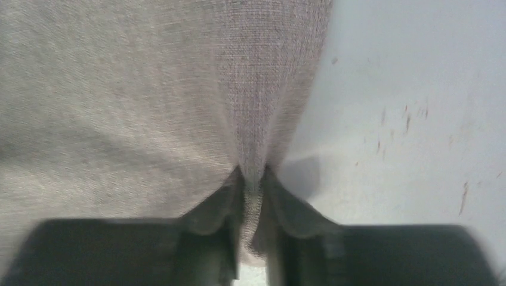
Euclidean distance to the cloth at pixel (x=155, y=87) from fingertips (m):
0.07
